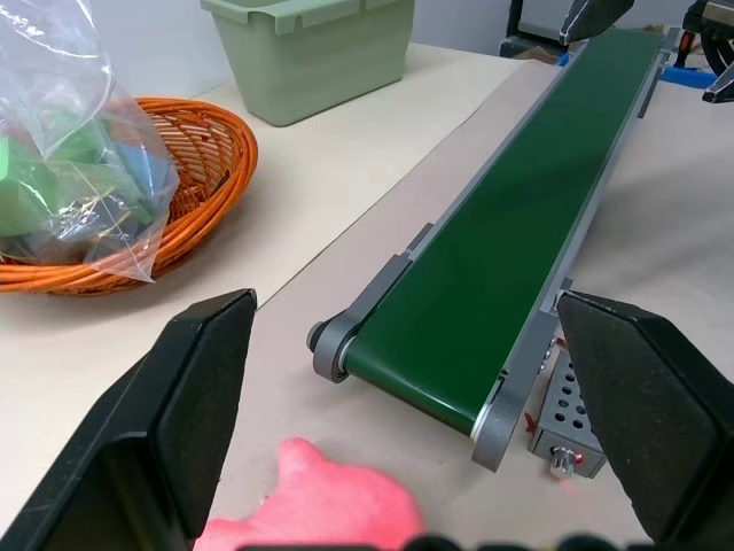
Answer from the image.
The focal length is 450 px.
the spot at (415, 75) range from camera: 0.69 meters
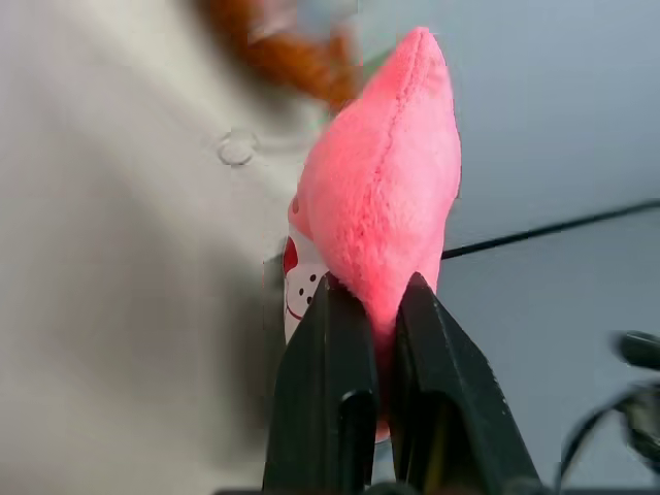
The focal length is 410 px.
the spot at (396, 334) range from camera: 0.07 meters
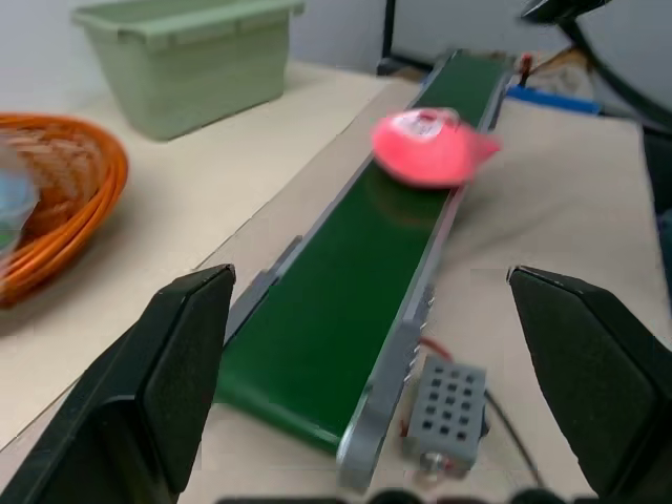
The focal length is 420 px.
the spot at (75, 167) range from camera: 0.40 meters
